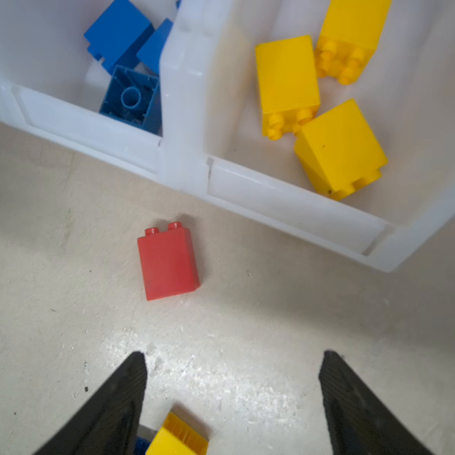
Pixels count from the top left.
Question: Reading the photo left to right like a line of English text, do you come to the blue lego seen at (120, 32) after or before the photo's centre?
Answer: before

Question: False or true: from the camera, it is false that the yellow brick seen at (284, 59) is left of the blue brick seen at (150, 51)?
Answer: true

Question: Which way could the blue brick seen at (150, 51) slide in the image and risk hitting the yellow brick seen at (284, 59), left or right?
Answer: right

